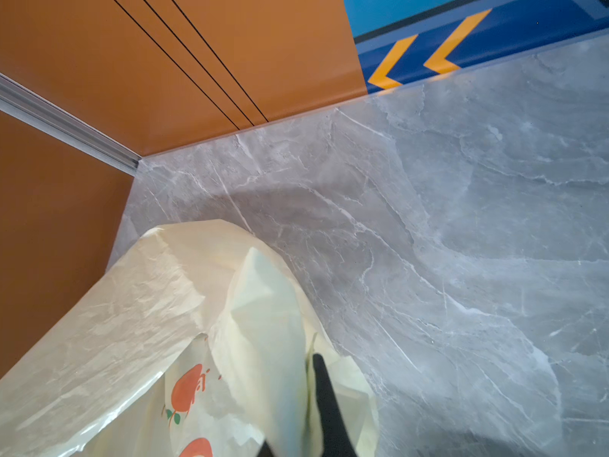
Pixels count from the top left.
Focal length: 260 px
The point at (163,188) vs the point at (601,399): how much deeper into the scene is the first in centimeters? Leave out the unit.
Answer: 35.6
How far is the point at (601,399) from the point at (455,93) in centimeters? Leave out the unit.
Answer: 33.6
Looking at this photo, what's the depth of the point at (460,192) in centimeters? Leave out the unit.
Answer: 30.3
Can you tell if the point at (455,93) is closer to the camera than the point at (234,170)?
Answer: Yes.
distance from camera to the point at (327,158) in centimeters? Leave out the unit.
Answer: 40.3
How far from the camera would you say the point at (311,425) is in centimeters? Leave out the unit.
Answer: 6.9
